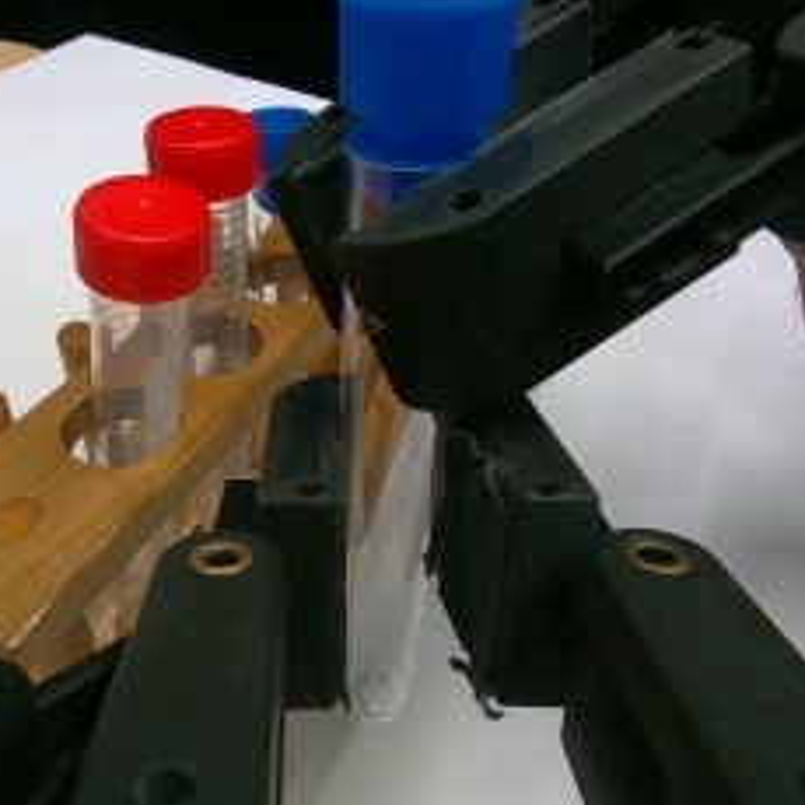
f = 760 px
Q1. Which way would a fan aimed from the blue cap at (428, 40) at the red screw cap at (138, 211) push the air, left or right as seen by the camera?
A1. left

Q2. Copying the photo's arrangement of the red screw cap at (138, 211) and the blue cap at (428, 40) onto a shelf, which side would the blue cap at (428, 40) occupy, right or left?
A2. right

